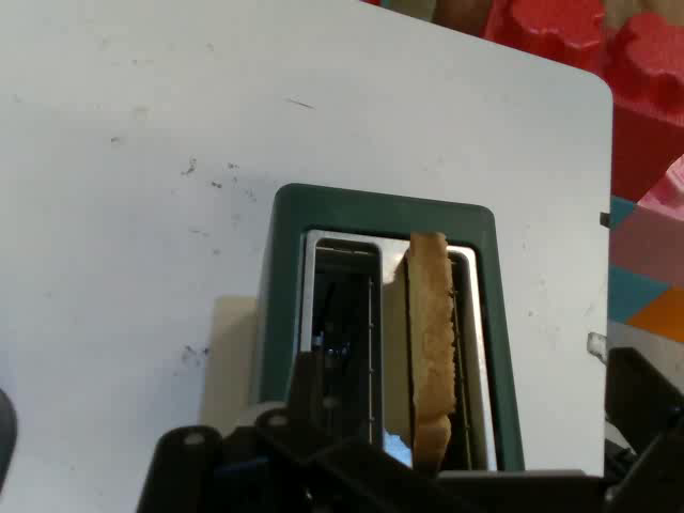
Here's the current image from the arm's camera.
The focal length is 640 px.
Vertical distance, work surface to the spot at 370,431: 14.0 cm
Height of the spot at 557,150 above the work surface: 0.0 cm
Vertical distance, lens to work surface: 43.6 cm
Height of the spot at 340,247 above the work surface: 14.9 cm
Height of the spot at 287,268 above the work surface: 15.0 cm
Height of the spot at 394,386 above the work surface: 15.4 cm
